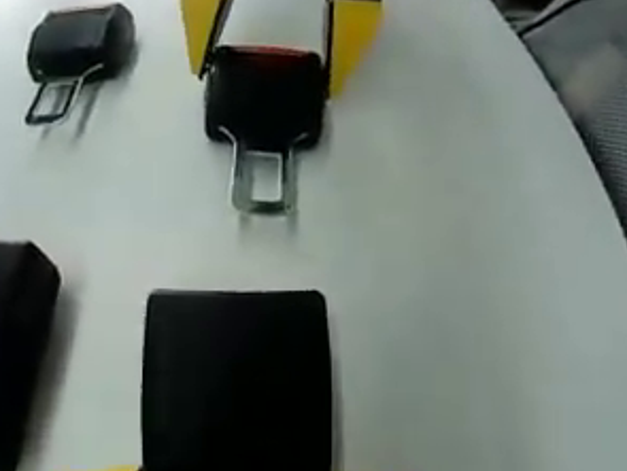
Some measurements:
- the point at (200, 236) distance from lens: 15.2 cm
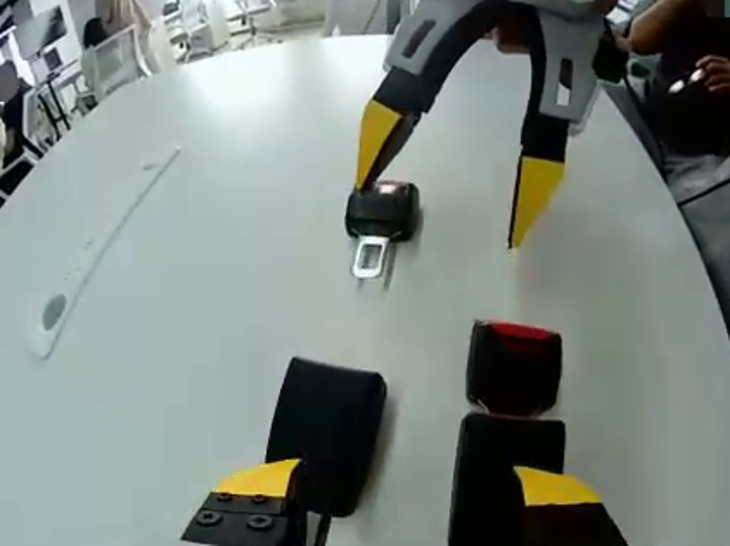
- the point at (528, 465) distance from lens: 12.7 cm
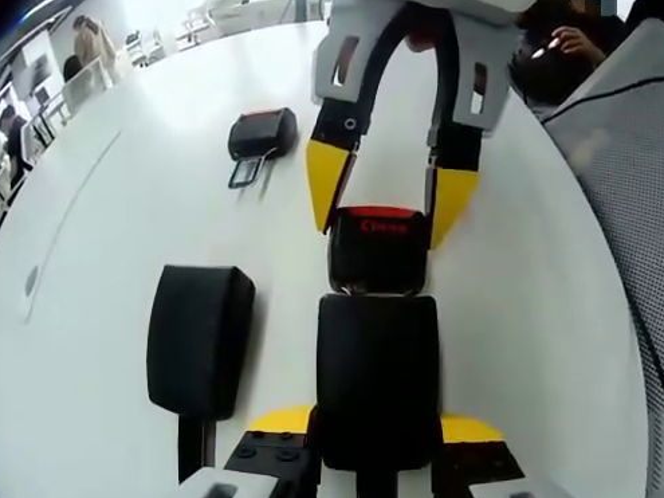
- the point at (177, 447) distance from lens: 10.4 cm
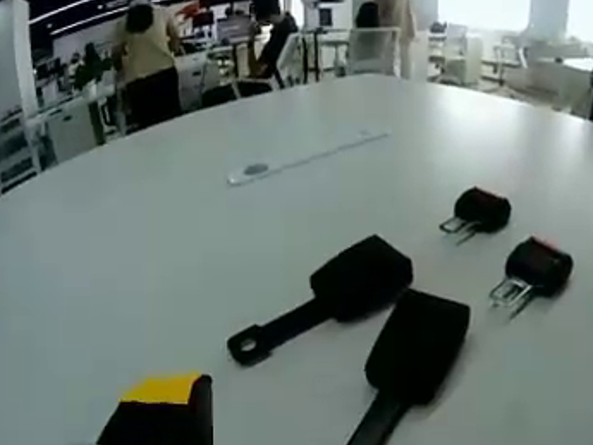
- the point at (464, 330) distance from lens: 20.1 cm
